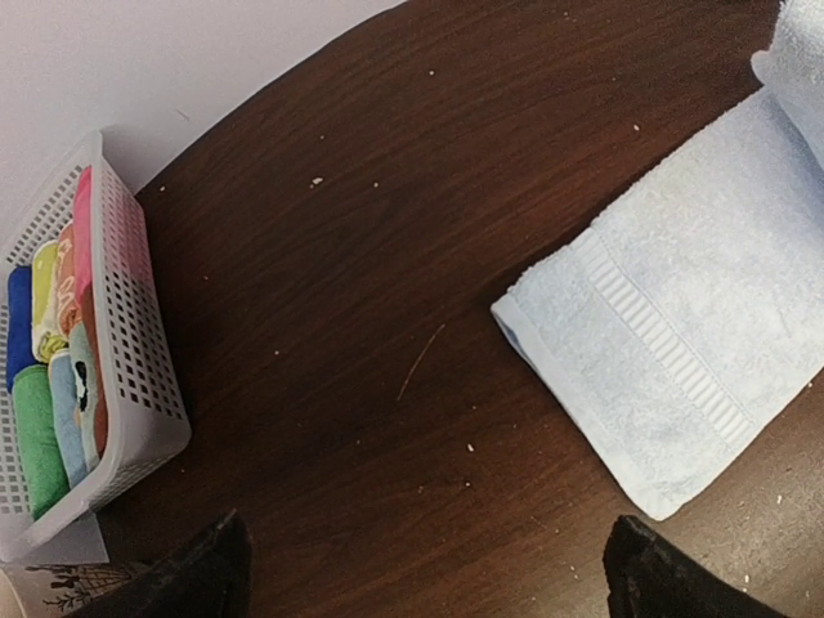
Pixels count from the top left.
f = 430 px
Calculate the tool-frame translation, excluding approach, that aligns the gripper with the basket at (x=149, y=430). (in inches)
7.2 left and 3.0 down
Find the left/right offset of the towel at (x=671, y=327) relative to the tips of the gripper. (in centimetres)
14.1 right
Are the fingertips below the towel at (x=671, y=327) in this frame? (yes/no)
yes
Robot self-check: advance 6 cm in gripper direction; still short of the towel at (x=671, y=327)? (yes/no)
yes
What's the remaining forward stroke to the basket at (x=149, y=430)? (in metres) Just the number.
0.125
